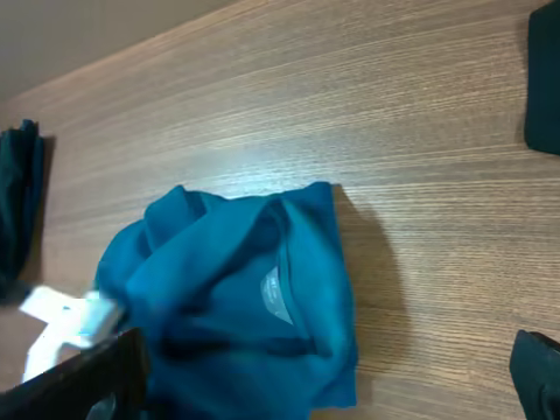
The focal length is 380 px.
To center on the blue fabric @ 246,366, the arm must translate left.
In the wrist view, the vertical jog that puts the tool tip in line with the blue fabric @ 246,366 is 0.157 m down.
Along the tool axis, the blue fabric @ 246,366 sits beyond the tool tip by 0.138 m.
